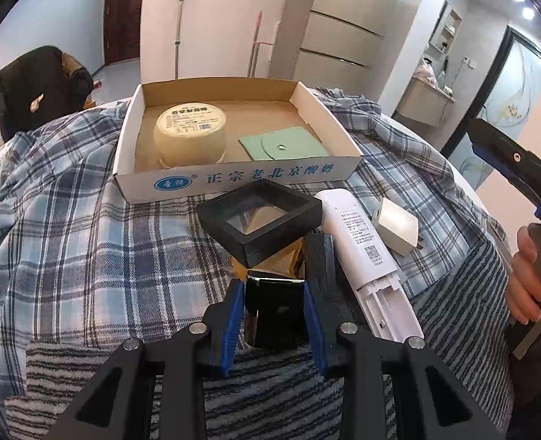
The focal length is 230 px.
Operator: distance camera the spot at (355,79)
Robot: 119.4 cm
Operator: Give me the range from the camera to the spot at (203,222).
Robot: 16.4 cm
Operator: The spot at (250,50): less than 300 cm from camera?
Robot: Yes
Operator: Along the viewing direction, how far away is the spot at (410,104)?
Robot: 148.2 cm
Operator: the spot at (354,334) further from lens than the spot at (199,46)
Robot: No
